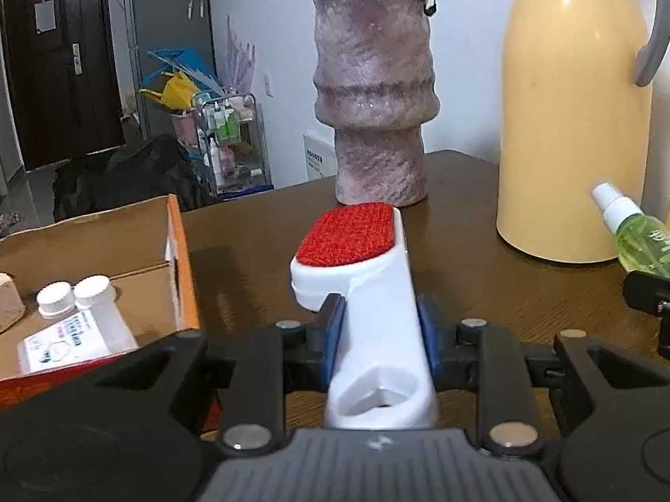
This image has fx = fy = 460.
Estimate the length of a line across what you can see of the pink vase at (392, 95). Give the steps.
True span ≈ 12.7 cm
Edge pixels: (317, 97), (435, 94)
Apparent span = sqrt((435 - 317)^2 + (97 - 94)^2) = 118 px
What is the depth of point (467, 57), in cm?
74.1
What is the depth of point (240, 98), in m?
1.869
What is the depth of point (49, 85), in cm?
350.0
